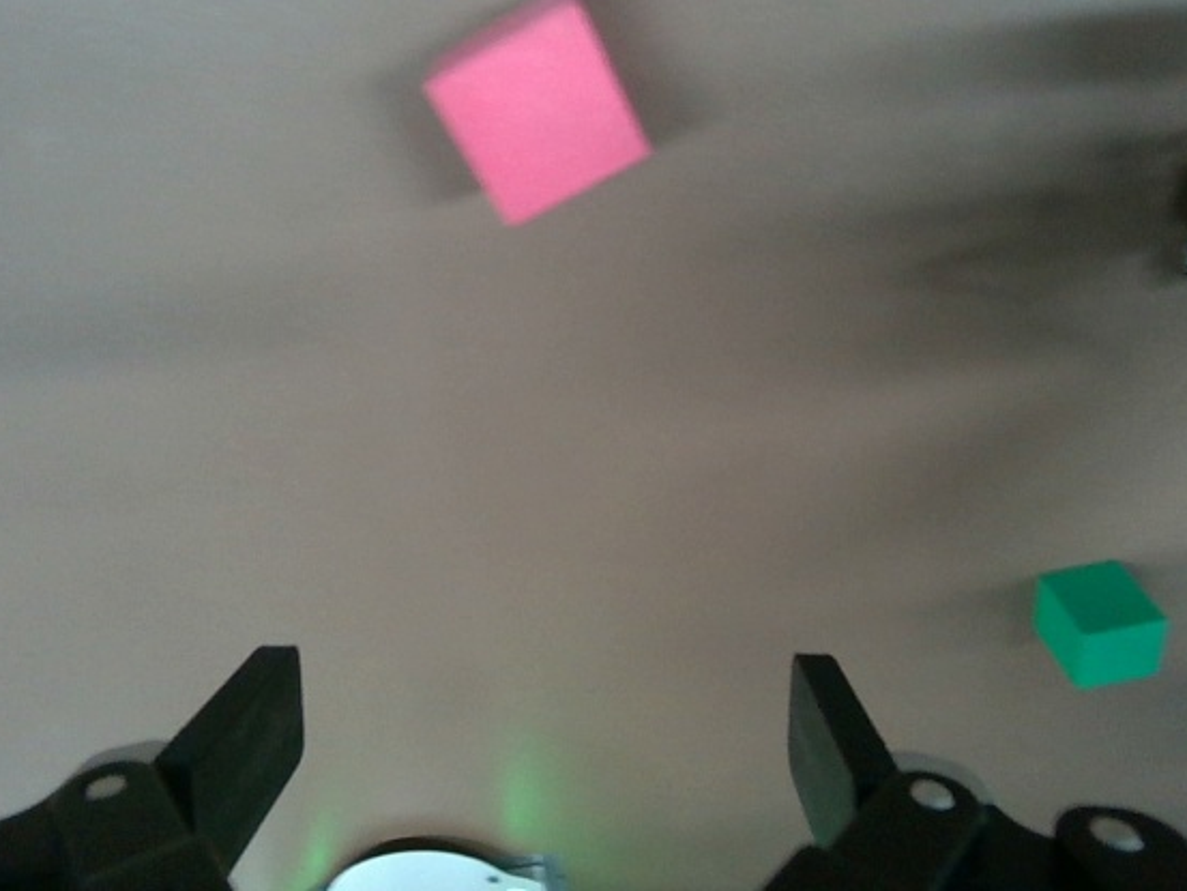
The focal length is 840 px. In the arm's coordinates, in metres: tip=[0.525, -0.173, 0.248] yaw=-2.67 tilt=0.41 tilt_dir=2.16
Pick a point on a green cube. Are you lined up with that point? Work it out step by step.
Green cube: pixel (1100, 623)
Spot straight below the gripper: (545, 261)
Offset right in the picture ≈ 0.312 m
Offset up in the picture ≈ -0.224 m
Picture right, in the arm's axes = (cos(yaw), sin(yaw)) = (cos(-2.67), sin(-2.67)) = (-0.891, -0.454)
Picture up, in the arm's axes = (-sin(yaw), cos(yaw)) = (0.454, -0.891)
Move = offset right × picture right + offset up × picture up = 0.312 × (-0.891, -0.454) + (-0.224) × (0.454, -0.891) = (-0.380, 0.058) m
New position = tip + move = (0.525, -0.173) + (-0.380, 0.058) = (0.145, -0.115) m
Distance to move = √((-0.380)² + 0.058²) = 0.384 m
Lined up (within 0.02 m)? 0.384 ≥ 0.02, so no
